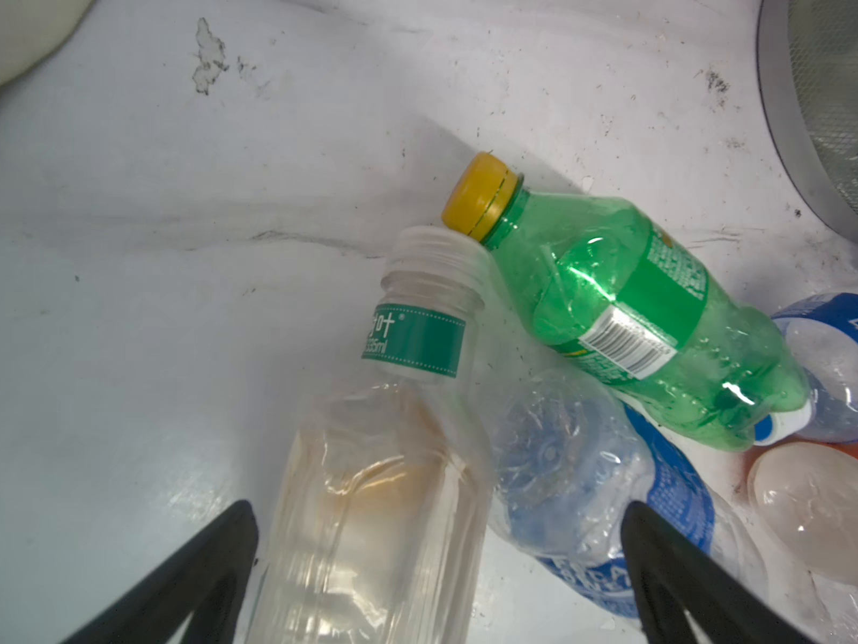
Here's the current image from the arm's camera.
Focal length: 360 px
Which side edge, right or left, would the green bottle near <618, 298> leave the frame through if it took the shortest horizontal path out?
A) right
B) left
A
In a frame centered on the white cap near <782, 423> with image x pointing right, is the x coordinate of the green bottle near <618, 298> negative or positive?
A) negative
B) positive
A
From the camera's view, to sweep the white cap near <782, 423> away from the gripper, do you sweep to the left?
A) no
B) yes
A
